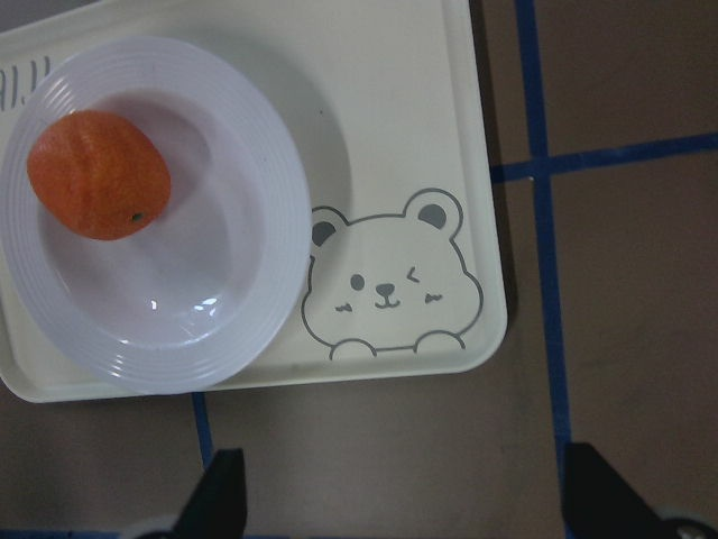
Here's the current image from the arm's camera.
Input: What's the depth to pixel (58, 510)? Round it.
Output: About 0.42 metres
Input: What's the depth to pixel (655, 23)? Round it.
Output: About 0.27 metres
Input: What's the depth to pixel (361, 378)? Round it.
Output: About 0.34 metres
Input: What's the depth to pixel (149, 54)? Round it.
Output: About 0.31 metres
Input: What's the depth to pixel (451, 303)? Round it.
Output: About 0.32 metres
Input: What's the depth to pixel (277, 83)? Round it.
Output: About 0.32 metres
